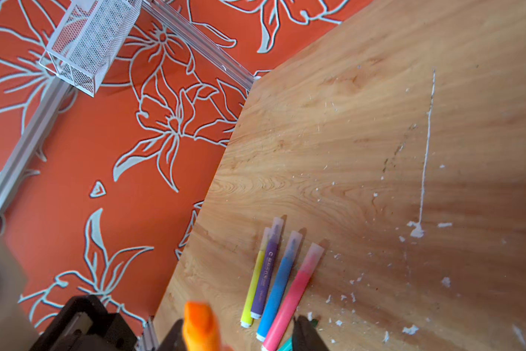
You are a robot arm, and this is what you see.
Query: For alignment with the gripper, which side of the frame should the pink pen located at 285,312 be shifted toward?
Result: Left
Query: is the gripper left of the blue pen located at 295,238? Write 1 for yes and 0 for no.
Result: 1
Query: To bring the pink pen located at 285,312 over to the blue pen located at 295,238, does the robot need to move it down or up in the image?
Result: Up
